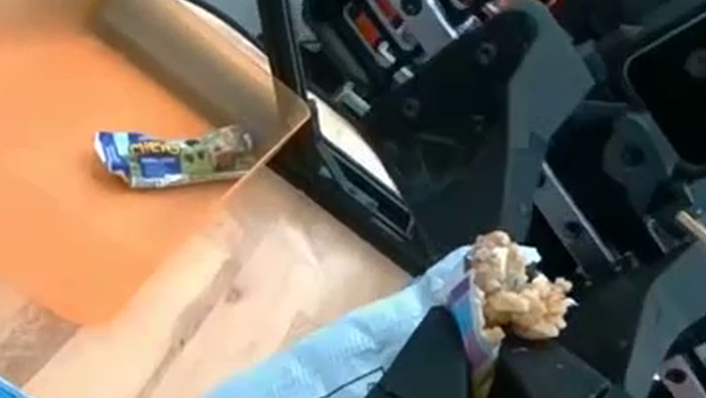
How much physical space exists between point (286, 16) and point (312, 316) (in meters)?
0.23

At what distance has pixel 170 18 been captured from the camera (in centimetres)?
50.5

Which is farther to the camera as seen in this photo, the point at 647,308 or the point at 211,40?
the point at 211,40

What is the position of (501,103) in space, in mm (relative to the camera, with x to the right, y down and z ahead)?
(33, -21, 139)

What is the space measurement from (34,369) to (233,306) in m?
0.12

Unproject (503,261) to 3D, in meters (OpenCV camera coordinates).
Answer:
(0.023, 0.010, 0.096)

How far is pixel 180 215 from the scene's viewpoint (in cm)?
43.0

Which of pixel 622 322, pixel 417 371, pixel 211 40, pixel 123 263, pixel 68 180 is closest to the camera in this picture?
pixel 417 371

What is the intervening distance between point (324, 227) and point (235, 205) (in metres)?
0.08

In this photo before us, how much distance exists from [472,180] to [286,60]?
1.297 ft

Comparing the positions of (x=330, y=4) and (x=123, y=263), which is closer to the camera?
(x=330, y=4)

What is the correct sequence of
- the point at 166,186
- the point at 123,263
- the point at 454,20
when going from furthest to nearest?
the point at 166,186 → the point at 123,263 → the point at 454,20

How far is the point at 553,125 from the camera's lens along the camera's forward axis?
14.5 centimetres

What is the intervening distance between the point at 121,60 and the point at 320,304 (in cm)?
24.7

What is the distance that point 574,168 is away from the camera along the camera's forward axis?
181 millimetres

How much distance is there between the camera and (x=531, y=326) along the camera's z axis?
0.292 feet

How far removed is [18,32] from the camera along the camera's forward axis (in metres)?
0.43

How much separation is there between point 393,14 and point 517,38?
4.1cm

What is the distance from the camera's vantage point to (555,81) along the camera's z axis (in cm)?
15.1

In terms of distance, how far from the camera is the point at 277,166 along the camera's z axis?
0.54 metres

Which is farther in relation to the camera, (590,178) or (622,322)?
(590,178)

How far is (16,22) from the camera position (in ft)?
1.40

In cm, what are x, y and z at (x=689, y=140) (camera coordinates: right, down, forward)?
(10.0, -1.7, 18.1)
